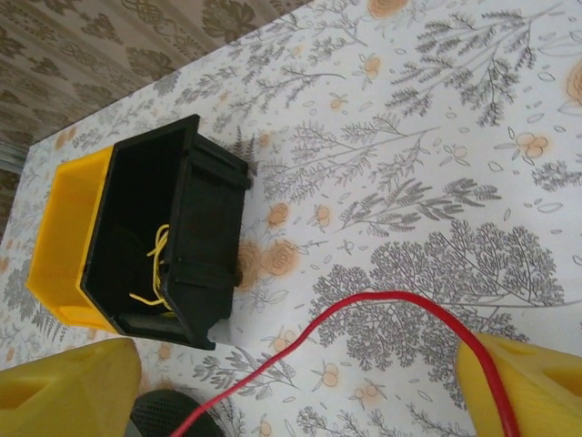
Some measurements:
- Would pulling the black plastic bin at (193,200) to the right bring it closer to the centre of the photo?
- yes
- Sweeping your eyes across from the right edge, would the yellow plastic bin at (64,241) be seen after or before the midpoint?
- after
